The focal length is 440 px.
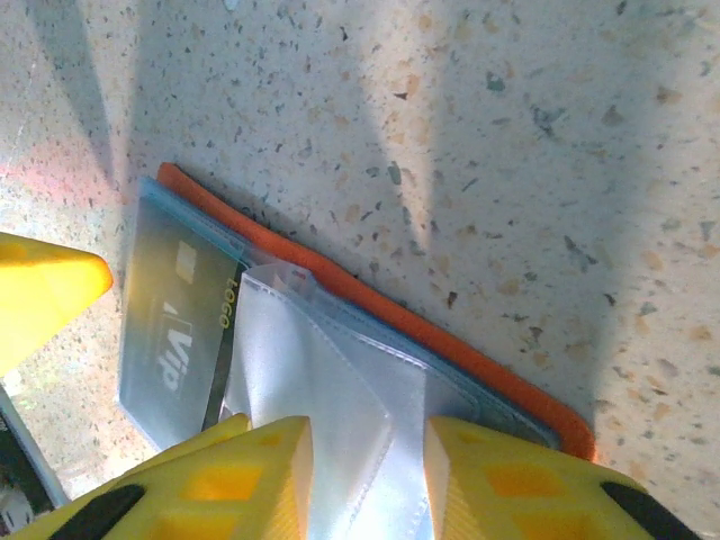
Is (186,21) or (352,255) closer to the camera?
(352,255)

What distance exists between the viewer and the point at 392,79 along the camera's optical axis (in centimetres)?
9.3

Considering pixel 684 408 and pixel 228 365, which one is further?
pixel 228 365

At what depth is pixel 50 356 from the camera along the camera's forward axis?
249 mm

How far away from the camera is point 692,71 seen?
0.063m

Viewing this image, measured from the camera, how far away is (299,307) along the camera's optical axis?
0.324 ft

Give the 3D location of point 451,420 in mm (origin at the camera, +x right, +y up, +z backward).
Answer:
(17, -28, -85)

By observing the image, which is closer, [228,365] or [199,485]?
[199,485]

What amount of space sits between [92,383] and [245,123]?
0.169 metres

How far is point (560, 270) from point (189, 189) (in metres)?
0.112

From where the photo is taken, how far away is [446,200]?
0.089 metres

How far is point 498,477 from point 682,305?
1.56 inches

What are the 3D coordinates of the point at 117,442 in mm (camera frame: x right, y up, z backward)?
(-116, -80, -208)

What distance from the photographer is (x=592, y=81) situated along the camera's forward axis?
7.1cm

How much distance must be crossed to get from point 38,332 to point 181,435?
0.209 feet

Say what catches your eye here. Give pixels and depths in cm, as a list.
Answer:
- holder [370,298]: 10.3 cm
- card [169,325]: 14.3 cm

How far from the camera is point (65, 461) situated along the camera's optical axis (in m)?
0.259

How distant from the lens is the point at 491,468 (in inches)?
2.76
